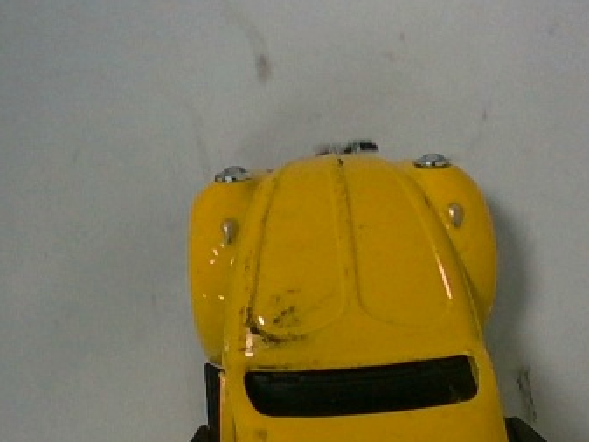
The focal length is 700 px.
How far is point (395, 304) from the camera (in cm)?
9.2
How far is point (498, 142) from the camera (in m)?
0.13
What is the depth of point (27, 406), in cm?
12.1
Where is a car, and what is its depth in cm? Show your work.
Location: (341, 264)
Edge pixels: (218, 435), (502, 415)
Size in pixels = sqrt((502 - 218)^2 + (435 - 415)^2) = 285 px
Actual size ≈ 3.5 cm
Distance from the camera = focal length * actual size / size in pixels = 700 * 3.5 / 285 = 8.6 cm
